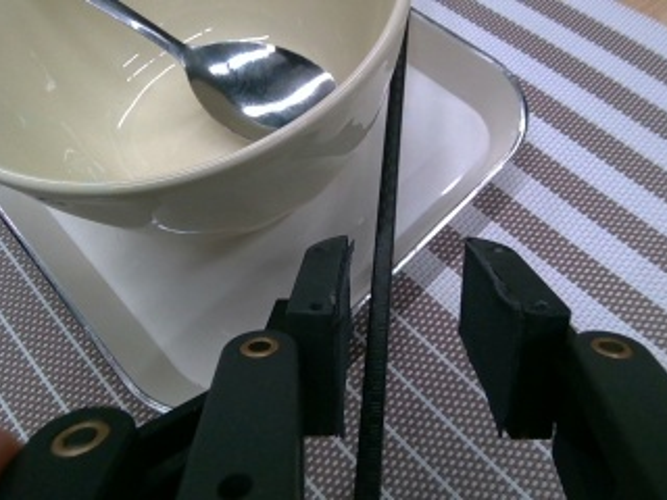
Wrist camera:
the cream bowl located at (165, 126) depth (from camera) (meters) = 0.166
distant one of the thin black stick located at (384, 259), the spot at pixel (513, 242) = spot at pixel (513, 242)
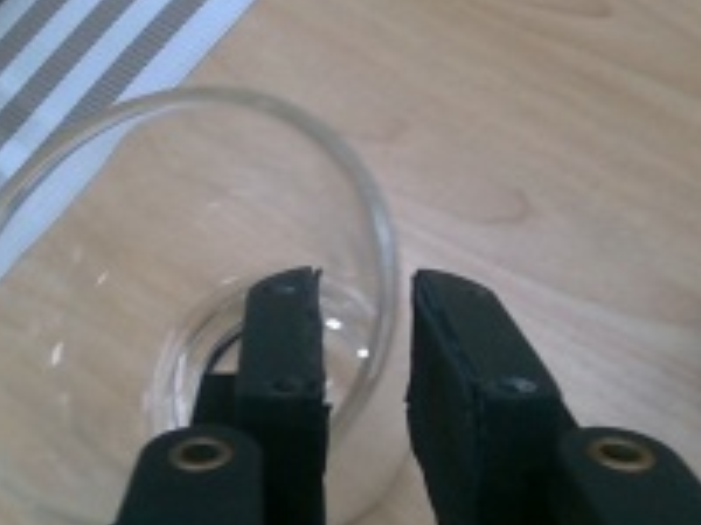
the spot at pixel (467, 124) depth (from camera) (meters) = 0.212
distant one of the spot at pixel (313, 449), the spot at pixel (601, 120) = spot at pixel (601, 120)
